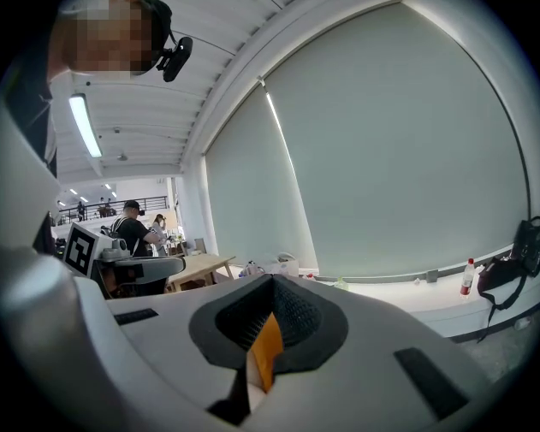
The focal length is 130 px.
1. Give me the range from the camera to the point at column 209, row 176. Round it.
212 cm
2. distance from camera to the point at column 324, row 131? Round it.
77 cm
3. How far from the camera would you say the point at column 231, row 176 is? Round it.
166 cm
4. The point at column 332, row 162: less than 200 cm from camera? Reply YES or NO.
YES
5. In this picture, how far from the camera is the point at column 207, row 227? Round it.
217 cm
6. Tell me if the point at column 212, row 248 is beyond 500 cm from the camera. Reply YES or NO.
NO
